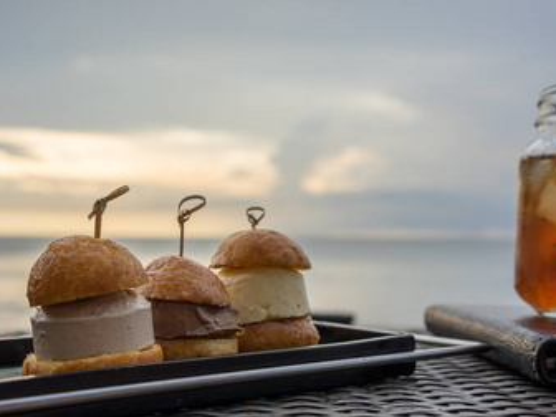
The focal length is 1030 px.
**Question:** Find the depth of the skewer with curled top at pixel 187,215. In millimeters, please. No need to be exact. Answer in JSON.
**Answer:** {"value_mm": 483}

**Question:** What's the distance from my viewpoint to the mini burger slider at pixel 88,308? In millimeters, please. No need to be exact. Answer in JSON.
**Answer:** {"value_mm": 406}

**Question:** Need depth of point 551,356 from the camera. In millimeters, please. No need to be exact. Answer in JSON.
**Answer:** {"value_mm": 433}

**Question:** How distant is the mini burger slider at pixel 88,308 from the slider bun at pixel 91,361? In millimeters, please. No need to be exact. Answer in JSON.
**Answer:** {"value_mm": 22}

**Question:** How far is point 4,359 away from the white ice cream filling at pixel 93,326? In millimeters, please. No need to be exact. Answer in JSON.
**Answer:** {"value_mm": 71}

**Question:** What is the distance between the camera and the white ice cream filling at pixel 93,326? In millimeters, please. No need to be exact. Answer in JSON.
**Answer:** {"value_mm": 401}

**Question:** The skewer with curled top at pixel 187,215 from point 551,356, distance? In millimeters, please. No need to be exact. Answer in JSON.
**Answer:** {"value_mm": 174}

